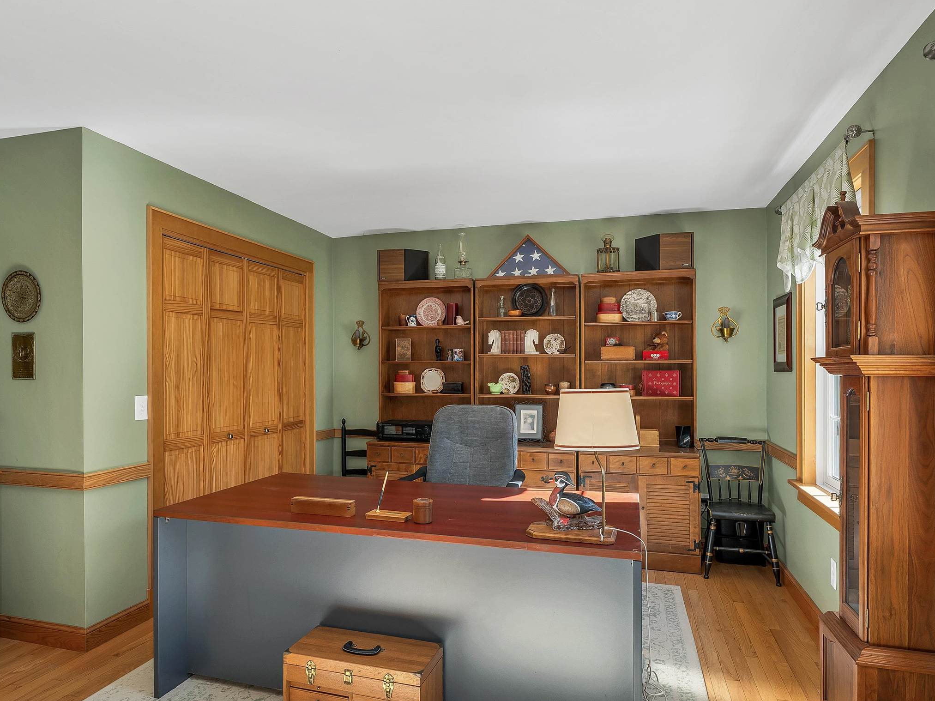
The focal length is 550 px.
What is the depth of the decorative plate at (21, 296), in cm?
268.2
